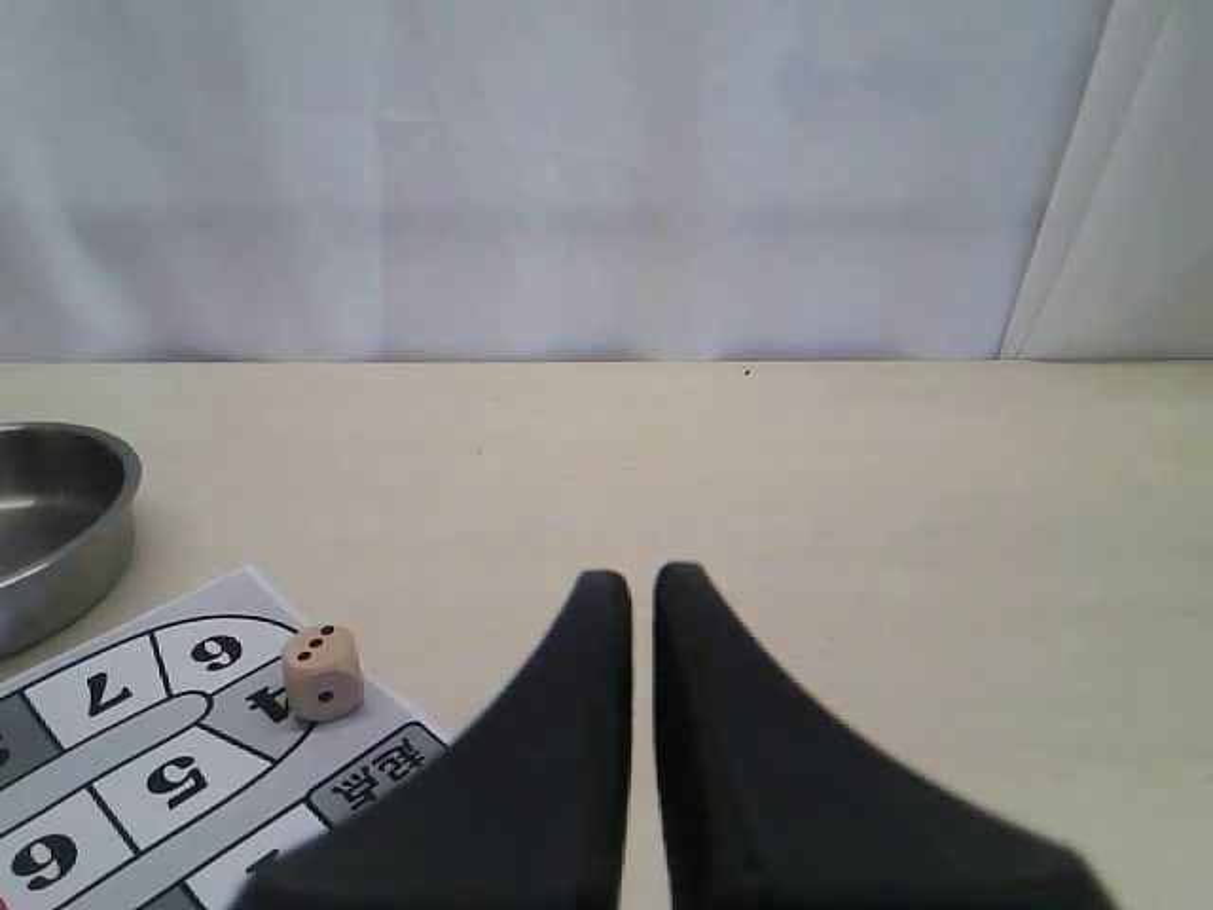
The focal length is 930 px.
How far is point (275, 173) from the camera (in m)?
0.647
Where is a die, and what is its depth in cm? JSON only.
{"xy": [325, 672], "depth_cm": 38.3}
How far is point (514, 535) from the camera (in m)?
0.515
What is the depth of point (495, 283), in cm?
69.2
